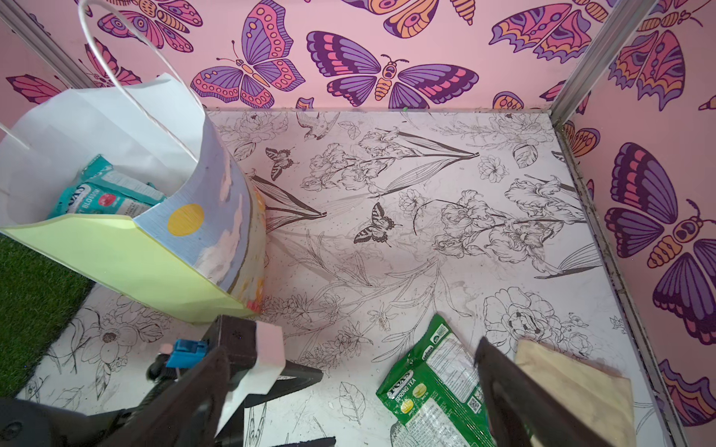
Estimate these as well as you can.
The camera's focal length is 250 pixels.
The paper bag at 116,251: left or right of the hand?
left

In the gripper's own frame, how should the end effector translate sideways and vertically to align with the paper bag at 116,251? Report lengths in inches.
left: 8.1 inches, then down: 1.3 inches

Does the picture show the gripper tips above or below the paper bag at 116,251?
below

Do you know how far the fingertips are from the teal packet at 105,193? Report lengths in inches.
about 13.2 inches

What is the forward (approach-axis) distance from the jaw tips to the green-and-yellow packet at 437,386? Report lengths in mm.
about 132 millimeters

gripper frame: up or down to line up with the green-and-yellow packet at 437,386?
down

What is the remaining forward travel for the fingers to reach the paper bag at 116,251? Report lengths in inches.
about 4.7 inches

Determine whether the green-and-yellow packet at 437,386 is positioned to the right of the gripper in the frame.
yes

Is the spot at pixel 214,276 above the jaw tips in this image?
yes

